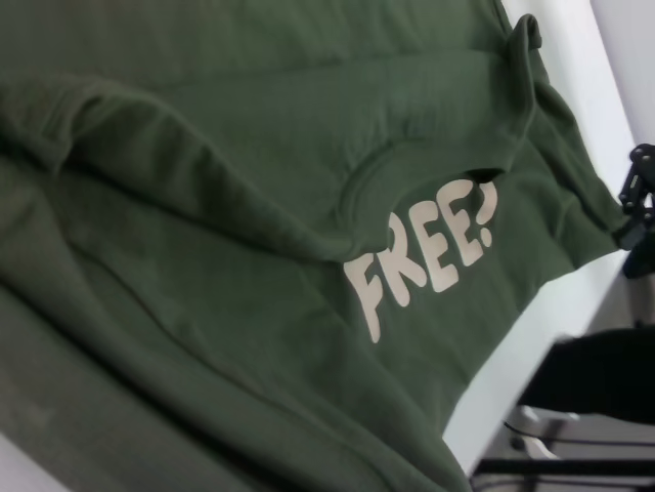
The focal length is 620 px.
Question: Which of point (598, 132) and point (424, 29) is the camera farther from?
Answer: Point (598, 132) is the farther one.

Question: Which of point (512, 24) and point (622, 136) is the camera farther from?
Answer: Point (622, 136) is the farther one.

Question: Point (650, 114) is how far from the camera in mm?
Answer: Roughly 811 millimetres from the viewpoint.

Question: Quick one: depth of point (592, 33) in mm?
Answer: Estimated at 773 millimetres.

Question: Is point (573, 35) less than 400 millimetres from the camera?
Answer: No

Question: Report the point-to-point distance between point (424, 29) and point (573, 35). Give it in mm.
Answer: Around 355 millimetres.

